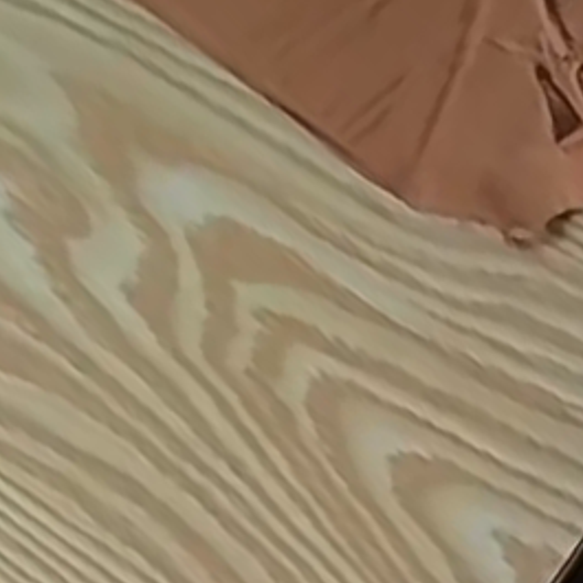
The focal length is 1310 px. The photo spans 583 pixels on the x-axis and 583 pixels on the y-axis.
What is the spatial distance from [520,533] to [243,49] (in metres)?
0.193

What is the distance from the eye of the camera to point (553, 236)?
38.2 cm

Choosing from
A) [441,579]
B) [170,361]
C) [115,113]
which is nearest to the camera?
[441,579]

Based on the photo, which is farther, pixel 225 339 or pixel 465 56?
pixel 465 56

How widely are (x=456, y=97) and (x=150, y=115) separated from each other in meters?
0.099

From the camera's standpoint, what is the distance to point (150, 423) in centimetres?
35.6

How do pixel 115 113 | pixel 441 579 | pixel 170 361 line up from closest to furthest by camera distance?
1. pixel 441 579
2. pixel 170 361
3. pixel 115 113

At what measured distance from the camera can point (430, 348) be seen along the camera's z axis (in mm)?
364

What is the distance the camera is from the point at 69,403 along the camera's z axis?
36.1 centimetres

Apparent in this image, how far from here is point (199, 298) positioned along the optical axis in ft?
1.245

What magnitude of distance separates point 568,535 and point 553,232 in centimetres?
9.6

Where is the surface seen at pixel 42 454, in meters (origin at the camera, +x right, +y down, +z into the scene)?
(-0.065, 0.043, 0.353)

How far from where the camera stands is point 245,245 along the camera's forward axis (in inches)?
15.38

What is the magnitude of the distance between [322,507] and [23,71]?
18.9cm

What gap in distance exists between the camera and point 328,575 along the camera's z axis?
0.327 metres

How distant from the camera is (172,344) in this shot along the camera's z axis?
1.214 ft

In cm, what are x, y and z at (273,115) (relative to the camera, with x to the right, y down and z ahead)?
(-0.6, -5.6, 41.8)

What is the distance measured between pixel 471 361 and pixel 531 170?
0.233 ft

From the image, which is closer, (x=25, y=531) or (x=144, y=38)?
(x=25, y=531)

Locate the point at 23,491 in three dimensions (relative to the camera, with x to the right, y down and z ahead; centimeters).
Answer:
(-6.9, 5.2, 34.7)

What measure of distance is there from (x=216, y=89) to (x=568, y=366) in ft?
0.494

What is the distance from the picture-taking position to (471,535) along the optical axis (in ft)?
1.085

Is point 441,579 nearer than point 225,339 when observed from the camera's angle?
Yes
